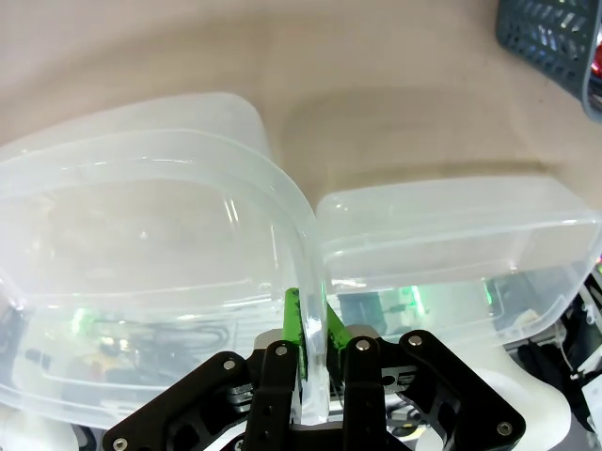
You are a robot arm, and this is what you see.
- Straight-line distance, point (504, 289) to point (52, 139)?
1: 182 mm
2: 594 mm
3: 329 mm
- 2
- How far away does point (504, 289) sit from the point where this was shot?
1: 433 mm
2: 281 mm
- 1
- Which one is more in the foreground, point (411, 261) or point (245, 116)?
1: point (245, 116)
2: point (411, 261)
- 1
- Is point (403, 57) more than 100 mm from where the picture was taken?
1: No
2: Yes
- 2
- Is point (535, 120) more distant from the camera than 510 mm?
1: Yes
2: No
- 2
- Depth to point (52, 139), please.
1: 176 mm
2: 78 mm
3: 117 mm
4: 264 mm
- 4
